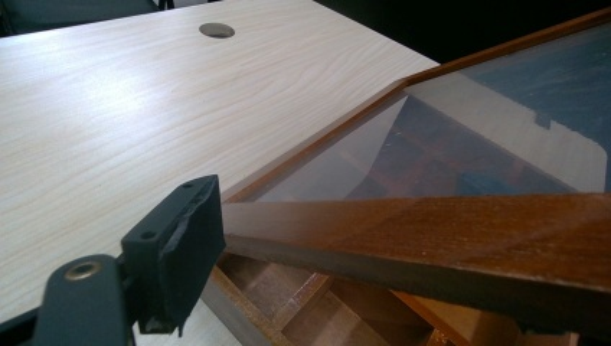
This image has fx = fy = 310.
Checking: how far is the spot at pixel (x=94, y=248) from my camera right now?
20.8 cm
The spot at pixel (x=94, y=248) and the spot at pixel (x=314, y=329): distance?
15.5 cm
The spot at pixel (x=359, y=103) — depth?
38.9 cm
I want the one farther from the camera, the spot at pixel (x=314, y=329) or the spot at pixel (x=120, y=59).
the spot at pixel (x=120, y=59)
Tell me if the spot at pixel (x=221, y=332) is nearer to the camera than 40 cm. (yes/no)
yes
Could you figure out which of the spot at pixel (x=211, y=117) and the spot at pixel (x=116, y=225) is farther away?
the spot at pixel (x=211, y=117)
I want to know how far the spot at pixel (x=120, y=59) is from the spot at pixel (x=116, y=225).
23.0 cm
